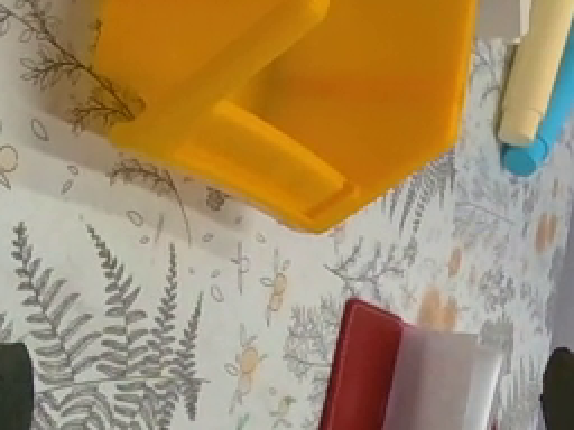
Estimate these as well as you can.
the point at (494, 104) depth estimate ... 62.3 centimeters
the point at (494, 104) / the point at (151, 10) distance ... 41.6 centimeters
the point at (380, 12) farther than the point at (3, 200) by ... 9.5 centimeters
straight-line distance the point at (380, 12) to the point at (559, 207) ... 55.5 centimeters
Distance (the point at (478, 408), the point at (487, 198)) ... 21.3 centimeters
